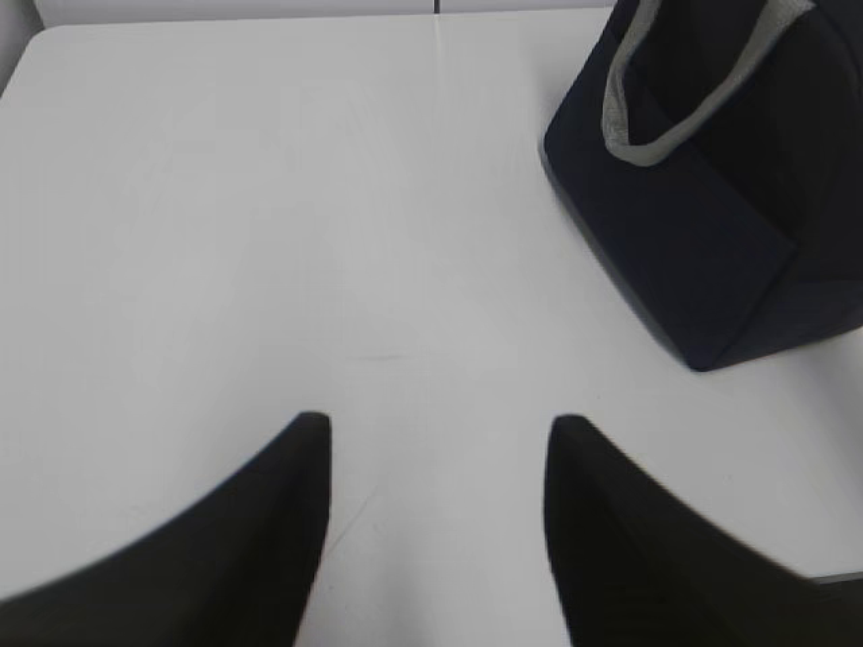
Measured left/right from the fingertips, the lunch bag at [715, 202] sits 155 millimetres to the right.
Only counting the approach direction, the lunch bag at [715, 202] is forward of the fingertip plane by 267 millimetres.
